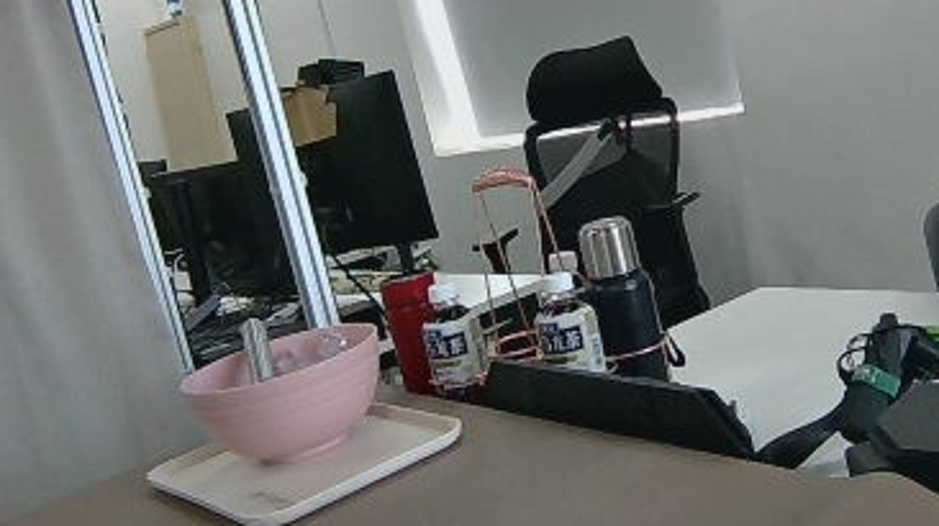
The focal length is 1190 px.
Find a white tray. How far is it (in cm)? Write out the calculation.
Position in the image: (260, 493)
Edge pixels: (187, 499), (458, 431)
Span in pixels = sqrt((458 - 187)^2 + (499 - 431)^2) = 279 px
Real span ≈ 25.7 cm
Depth = focal length * real span / span in pixels = 1190 * 25.7 / 279 = 109.6 cm
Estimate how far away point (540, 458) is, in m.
1.02
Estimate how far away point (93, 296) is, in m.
1.80
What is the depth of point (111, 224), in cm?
183.0
